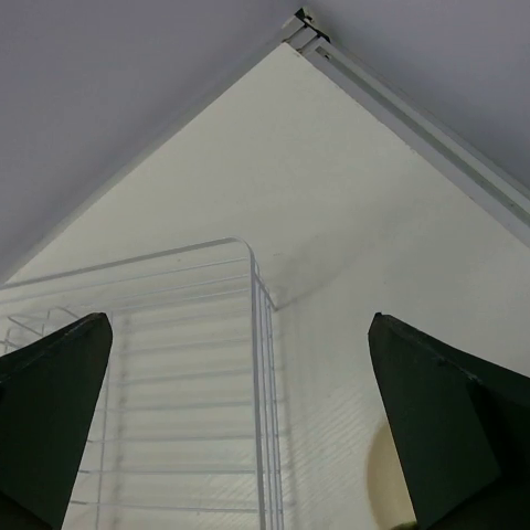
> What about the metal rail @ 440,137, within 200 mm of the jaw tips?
no
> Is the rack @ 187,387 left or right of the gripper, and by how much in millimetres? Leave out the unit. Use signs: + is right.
-53
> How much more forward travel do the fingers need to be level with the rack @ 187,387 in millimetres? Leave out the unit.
119
